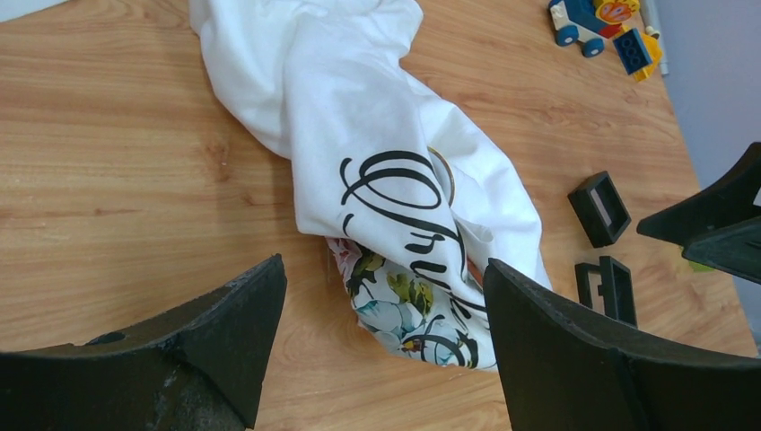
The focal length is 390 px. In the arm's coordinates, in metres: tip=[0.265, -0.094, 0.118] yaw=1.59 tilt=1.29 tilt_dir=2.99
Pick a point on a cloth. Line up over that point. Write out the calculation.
Cloth: at (410, 195)
Spot straight below the gripper: (292, 300)
Error right in the picture ≈ 0.021 m
Error up in the picture ≈ 0.038 m
Picture right, in the arm's axes = (cos(yaw), sin(yaw)) = (cos(1.59), sin(1.59)) = (-0.019, 1.000)
Picture up, in the arm's axes = (-sin(yaw), cos(yaw)) = (-1.000, -0.019)
Move = error right * picture right + error up * picture up = 0.021 * (-0.019, 1.000) + 0.038 * (-1.000, -0.019) = (-0.038, 0.020) m
Target = tip + move = (0.265, -0.094) + (-0.038, 0.020) = (0.227, -0.074) m
Distance to move = sqrt((-0.038)^2 + 0.020^2) = 0.043 m
Already lined up (within 0.02 m)? 0.043 >= 0.02, so no
